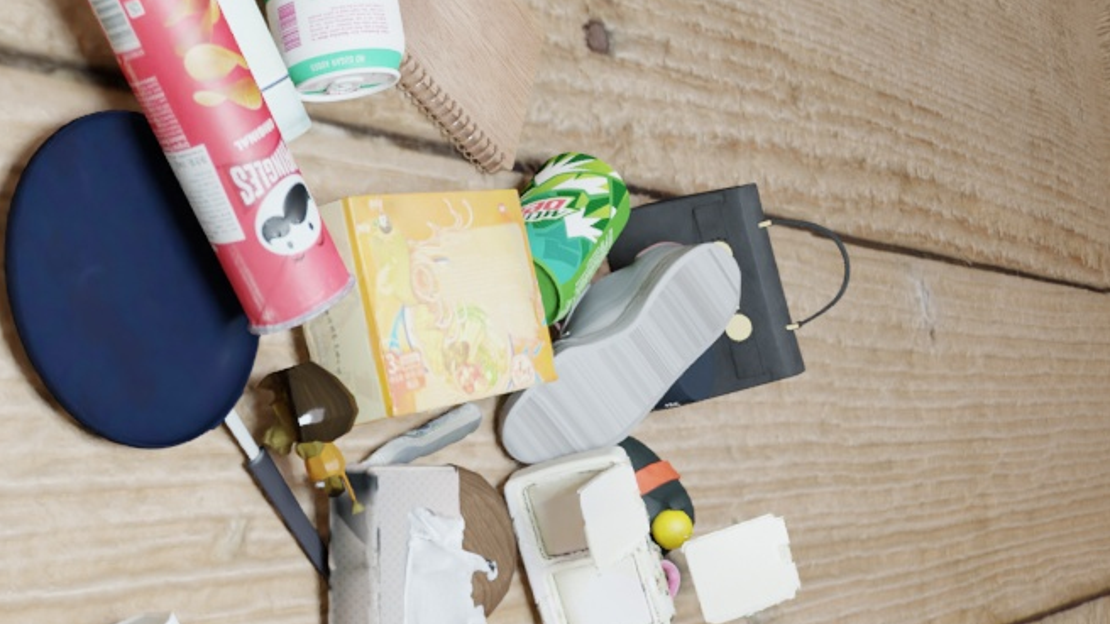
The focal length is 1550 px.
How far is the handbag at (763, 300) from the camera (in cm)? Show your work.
Edge pixels: (658, 408), (845, 243)
Real size across the view: about 21.1 cm
Apparent size = sqrt((845 - 658)^2 + (408 - 243)^2) = 249 px
Depth = focal length * real size / apparent size = 1550 * 21.1 / 249 = 131.3 cm
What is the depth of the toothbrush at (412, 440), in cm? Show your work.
Edge pixels: (357, 469), (481, 409)
Real size across the view: about 9.5 cm
Apparent size = sqrt((481 - 357)^2 + (469 - 409)^2) = 138 px
Depth = focal length * real size / apparent size = 1550 * 9.5 / 138 = 106.7 cm
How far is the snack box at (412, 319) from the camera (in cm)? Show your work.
Edge pixels: (300, 327), (548, 329)
Real size across the view: about 16.9 cm
Apparent size = sqrt((548 - 300)^2 + (329 - 327)^2) = 248 px
Depth = focal length * real size / apparent size = 1550 * 16.9 / 248 = 105.6 cm
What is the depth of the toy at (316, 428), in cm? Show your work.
Edge pixels: (268, 374), (354, 514)
Real size across the view: about 10.1 cm
Apparent size = sqrt((354 - 268)^2 + (514 - 374)^2) = 164 px
Depth = focal length * real size / apparent size = 1550 * 10.1 / 164 = 95.5 cm
